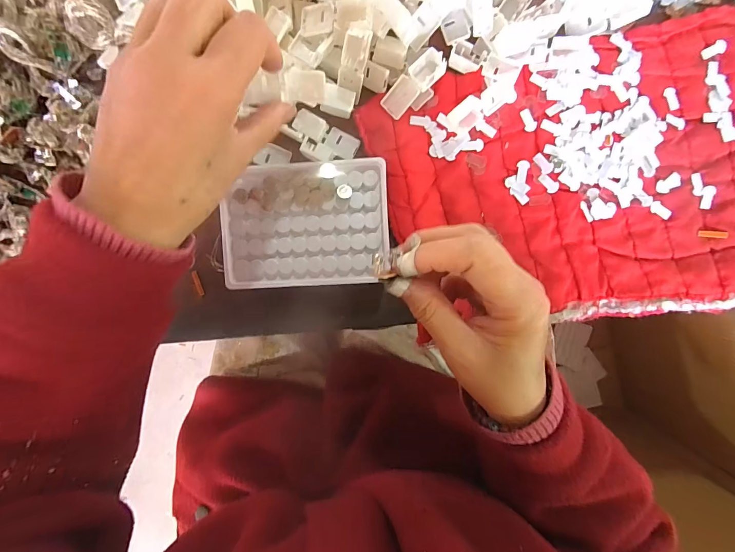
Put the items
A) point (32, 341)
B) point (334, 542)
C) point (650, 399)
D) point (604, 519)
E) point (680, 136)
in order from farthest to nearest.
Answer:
1. point (650, 399)
2. point (680, 136)
3. point (604, 519)
4. point (334, 542)
5. point (32, 341)

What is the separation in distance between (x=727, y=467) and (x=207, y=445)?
3.033 feet

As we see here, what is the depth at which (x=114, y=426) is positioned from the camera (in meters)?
0.245

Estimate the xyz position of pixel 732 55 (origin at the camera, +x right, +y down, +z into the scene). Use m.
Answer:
(0.280, -0.169, 0.276)

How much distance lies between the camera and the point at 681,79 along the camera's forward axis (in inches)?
11.03

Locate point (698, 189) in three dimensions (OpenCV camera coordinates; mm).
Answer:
(261, -68, 283)

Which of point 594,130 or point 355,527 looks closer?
point 355,527

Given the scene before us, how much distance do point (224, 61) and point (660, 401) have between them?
1.068 metres

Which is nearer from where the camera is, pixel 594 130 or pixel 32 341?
pixel 32 341

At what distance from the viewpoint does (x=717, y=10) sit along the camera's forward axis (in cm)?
27.4

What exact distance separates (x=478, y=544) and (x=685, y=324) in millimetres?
777

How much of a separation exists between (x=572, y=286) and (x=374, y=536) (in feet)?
0.757

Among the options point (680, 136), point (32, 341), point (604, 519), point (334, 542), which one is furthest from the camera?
point (680, 136)

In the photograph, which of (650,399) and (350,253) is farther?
(650,399)

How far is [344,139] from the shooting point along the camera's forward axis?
0.978ft

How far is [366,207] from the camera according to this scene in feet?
0.914

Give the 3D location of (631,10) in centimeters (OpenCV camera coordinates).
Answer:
(20.0, -20.1, 27.2)

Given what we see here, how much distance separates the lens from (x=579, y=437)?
0.752ft

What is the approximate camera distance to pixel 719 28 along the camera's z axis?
27.5 centimetres

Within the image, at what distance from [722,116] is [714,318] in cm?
57.7

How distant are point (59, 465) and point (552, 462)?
0.287 metres

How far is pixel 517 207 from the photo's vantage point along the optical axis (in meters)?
0.292

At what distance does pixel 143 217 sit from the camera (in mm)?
176
